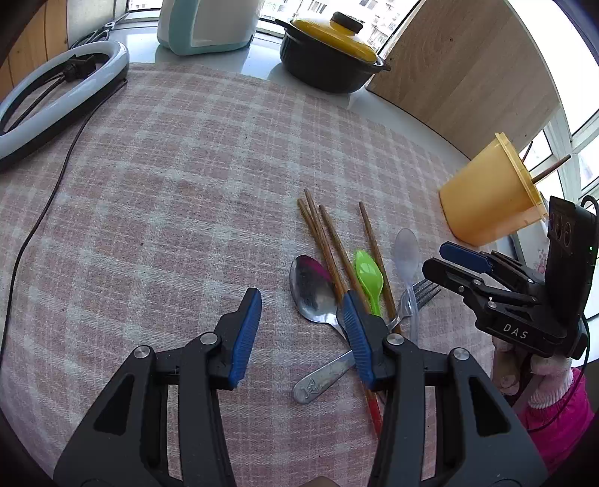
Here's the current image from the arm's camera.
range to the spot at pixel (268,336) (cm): 13.9
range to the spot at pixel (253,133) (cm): 20.4
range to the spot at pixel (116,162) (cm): 13.8
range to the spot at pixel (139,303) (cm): 11.3
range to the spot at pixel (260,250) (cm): 16.1
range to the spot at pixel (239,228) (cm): 16.1
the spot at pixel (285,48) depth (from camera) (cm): 25.7
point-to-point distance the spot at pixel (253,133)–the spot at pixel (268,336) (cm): 17.8
